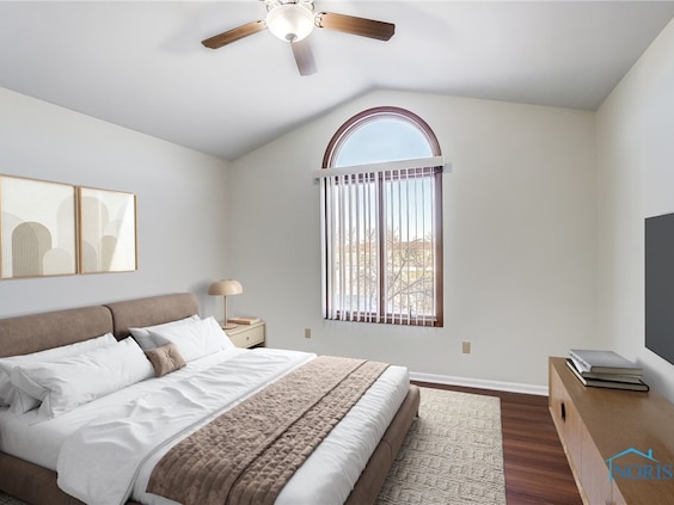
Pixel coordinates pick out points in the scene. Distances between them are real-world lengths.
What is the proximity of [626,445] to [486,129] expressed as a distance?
2.86 metres

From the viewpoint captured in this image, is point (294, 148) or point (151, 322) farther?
point (294, 148)

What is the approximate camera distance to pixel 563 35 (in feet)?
6.93

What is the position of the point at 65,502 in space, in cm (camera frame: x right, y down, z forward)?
(-131, 121, 174)

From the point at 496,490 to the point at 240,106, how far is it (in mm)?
3652

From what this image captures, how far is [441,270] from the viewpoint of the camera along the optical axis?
3535 millimetres

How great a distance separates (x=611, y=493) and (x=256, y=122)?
12.8ft

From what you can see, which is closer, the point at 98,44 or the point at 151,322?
the point at 98,44

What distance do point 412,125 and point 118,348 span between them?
338 cm

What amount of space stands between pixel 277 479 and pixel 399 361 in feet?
8.26

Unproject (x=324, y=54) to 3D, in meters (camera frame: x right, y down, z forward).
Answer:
(-0.10, -1.65, 2.89)

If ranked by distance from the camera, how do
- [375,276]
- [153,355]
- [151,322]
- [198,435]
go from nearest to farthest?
1. [198,435]
2. [153,355]
3. [151,322]
4. [375,276]

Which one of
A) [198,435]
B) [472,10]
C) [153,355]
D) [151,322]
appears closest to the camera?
[198,435]

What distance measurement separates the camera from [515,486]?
198 centimetres

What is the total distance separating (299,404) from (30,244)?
2.23m

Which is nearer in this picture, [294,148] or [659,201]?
[659,201]

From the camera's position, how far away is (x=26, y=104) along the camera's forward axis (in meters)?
2.58

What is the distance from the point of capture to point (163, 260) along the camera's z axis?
3.64 metres

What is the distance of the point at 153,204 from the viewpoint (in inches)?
140

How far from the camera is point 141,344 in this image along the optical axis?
293cm

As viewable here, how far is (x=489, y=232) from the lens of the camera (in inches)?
132

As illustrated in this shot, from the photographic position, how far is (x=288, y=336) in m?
4.26

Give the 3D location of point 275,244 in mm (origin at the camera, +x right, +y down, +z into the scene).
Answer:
(-751, -104, 4317)
